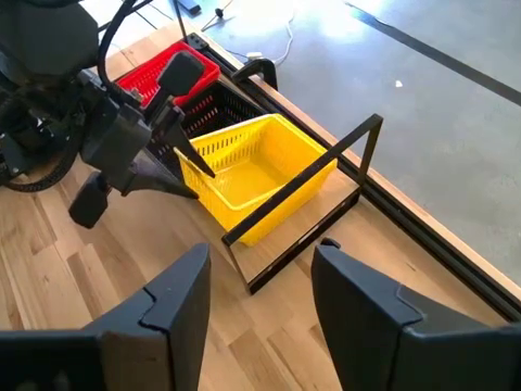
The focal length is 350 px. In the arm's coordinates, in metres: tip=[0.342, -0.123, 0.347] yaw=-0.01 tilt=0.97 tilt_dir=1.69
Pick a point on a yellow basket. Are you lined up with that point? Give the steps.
Yellow basket: at (258, 152)
Where the gripper would land, going straight down: (298, 386)
Gap right in the picture ~ -0.026 m
Gap up in the picture ~ 0.311 m
Picture right, in the arm's axes = (cos(yaw), sin(yaw)) = (cos(-0.01), sin(-0.01)) = (1.000, -0.010)
Picture up, in the arm's axes = (-sin(yaw), cos(yaw)) = (0.010, 1.000)
Move = gap right * picture right + gap up * picture up = -0.026 * (1.000, -0.010) + 0.311 * (0.010, 1.000) = (-0.023, 0.311) m
New position = tip + move = (0.342, -0.123) + (-0.023, 0.311) = (0.319, 0.188) m
Distance to move = sqrt((-0.023)**2 + 0.311**2) = 0.312 m
Lined up (within 0.02 m)? 0.312 >= 0.02, so no
